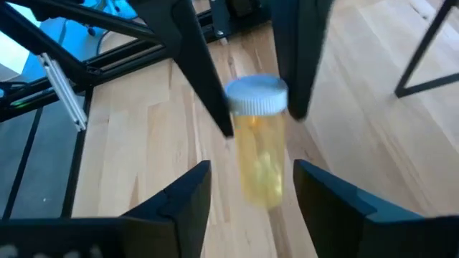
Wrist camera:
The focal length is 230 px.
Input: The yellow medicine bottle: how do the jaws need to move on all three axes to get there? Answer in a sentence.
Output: Measured from the fingertips in the gripper frame, the yellow medicine bottle lies 0.4 cm left, 3.4 cm up and 1.8 cm back.
